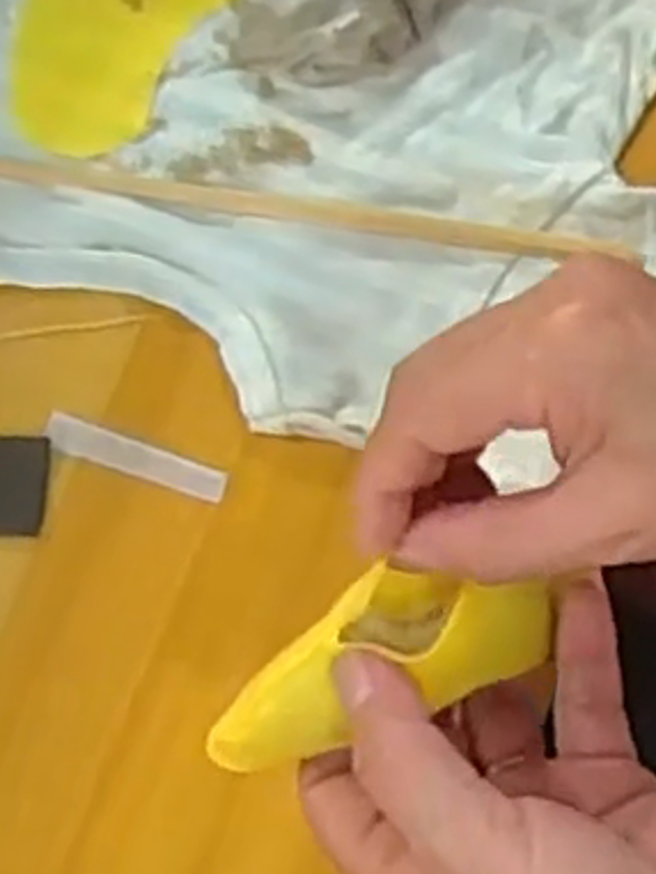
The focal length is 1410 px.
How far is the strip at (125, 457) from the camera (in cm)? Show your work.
Endpoints: (45, 427), (226, 489)
Physical size ≈ 5.8 cm
Size in the image = √((226 − 45)² + (489 − 427)²) = 191 px
Distance from the camera = focal length × physical size / size in the image = 1410 × 5.8 / 191 = 42.8 cm
